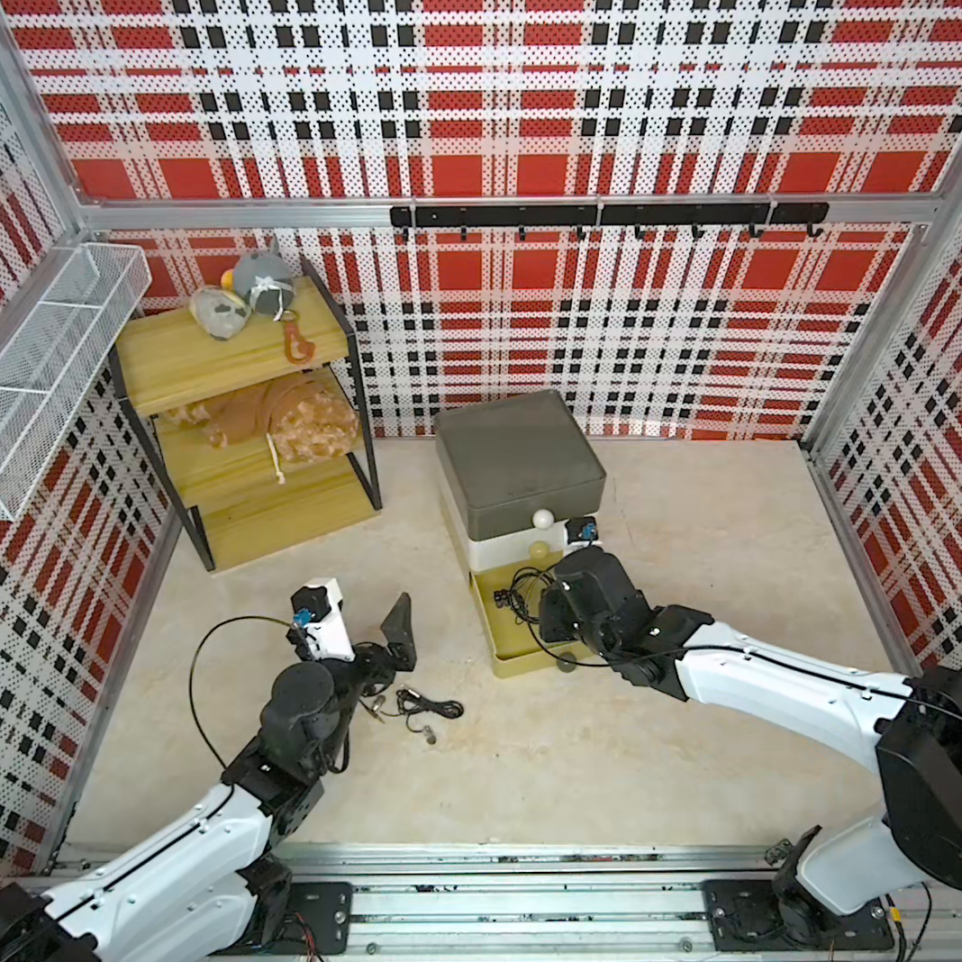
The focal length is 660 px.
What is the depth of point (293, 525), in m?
1.116
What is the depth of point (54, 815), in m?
0.869
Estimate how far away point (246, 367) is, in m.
0.856
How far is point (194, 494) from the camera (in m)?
0.948
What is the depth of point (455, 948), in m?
0.738
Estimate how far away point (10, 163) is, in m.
0.808
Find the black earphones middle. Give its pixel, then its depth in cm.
(409, 702), 91.0 cm
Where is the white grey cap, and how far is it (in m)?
(222, 311), 0.849 m
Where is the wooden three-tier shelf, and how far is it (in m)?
(257, 437), 0.960 m
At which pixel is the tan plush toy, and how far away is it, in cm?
(308, 417), 90.0 cm
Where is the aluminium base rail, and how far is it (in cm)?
(475, 932), 74.5 cm
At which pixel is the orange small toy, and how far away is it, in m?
(299, 349), 0.872 m
